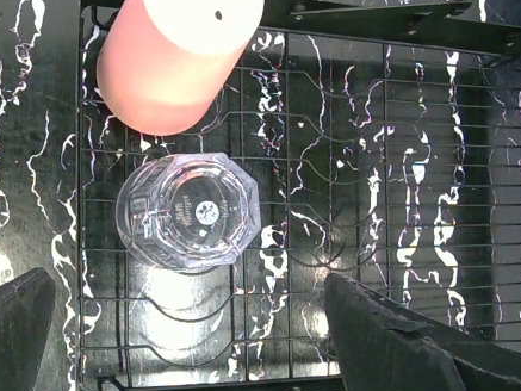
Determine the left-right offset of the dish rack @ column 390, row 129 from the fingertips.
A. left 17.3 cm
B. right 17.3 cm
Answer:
B. right 17.3 cm
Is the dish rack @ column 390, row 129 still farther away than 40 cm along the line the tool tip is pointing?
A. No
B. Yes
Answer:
A. No
